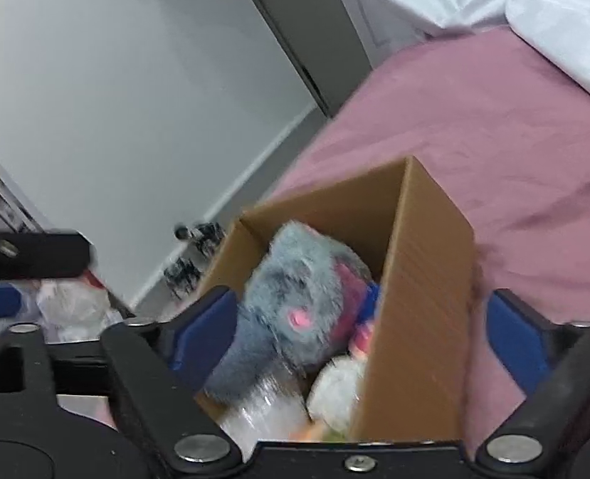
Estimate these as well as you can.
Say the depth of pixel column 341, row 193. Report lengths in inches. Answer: Estimated at 13.9 inches.
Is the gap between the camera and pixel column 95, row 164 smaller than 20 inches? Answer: no
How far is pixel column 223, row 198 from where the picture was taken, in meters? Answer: Depth: 1.635 meters.
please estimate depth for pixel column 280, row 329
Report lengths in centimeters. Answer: Roughly 33.2 centimeters.
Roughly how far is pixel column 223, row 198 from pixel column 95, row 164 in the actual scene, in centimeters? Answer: roughly 42.3 centimeters
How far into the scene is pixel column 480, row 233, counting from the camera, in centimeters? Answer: Somewhere near 37.2 centimeters.
